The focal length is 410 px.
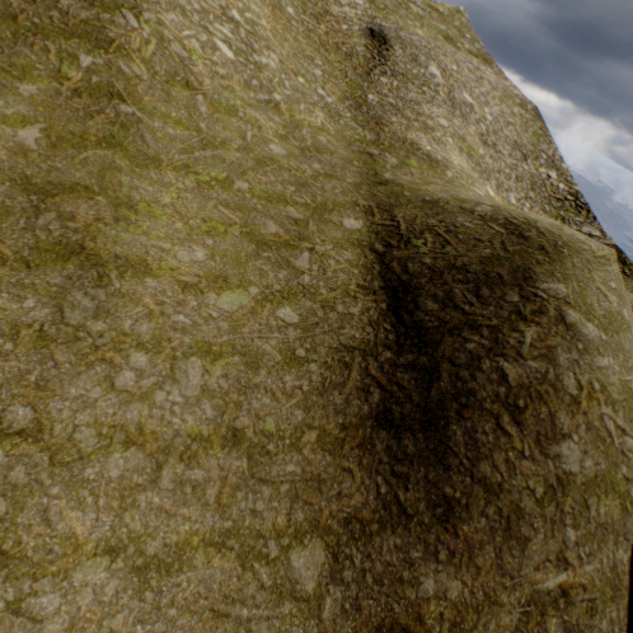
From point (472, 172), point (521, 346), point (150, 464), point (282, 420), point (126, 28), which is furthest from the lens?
point (472, 172)

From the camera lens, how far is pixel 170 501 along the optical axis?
13697mm

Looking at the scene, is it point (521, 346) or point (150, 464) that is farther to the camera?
point (521, 346)

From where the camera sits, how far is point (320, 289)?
18970 mm

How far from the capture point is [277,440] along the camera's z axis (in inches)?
615

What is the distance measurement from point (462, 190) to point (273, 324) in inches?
663

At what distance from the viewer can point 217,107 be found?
75.0ft

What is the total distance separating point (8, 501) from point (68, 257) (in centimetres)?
798

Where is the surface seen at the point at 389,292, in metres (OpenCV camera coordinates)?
(3.48, -1.17, 19.09)

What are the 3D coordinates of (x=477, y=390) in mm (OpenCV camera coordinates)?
(6463, 2917, 16407)

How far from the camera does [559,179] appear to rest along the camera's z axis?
1718 inches

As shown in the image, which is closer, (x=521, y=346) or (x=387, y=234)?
(x=521, y=346)

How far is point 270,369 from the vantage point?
1660 cm

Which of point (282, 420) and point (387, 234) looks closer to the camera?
point (282, 420)

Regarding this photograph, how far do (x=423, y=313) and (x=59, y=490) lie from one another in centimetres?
1452

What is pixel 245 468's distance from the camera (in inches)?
586

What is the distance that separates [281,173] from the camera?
22.9m

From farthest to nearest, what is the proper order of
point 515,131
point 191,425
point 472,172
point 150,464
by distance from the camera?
point 515,131 > point 472,172 > point 191,425 > point 150,464

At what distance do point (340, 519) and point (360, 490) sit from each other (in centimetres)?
119

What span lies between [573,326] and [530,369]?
314 centimetres

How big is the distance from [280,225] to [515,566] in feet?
56.3

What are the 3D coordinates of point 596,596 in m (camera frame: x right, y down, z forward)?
(10.70, 10.59, 16.11)

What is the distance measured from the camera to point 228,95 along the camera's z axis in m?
23.7
